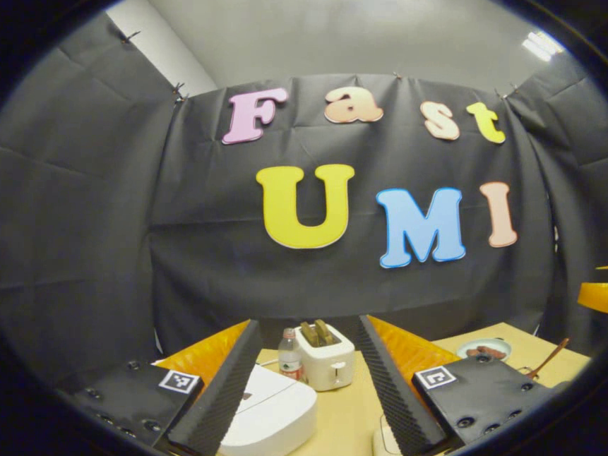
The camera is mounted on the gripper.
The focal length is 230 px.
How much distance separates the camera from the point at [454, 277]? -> 0.744 meters.
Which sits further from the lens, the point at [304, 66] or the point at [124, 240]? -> The point at [304, 66].
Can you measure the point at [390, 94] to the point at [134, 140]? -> 1.233 meters.
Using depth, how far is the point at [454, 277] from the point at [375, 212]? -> 0.455 meters.
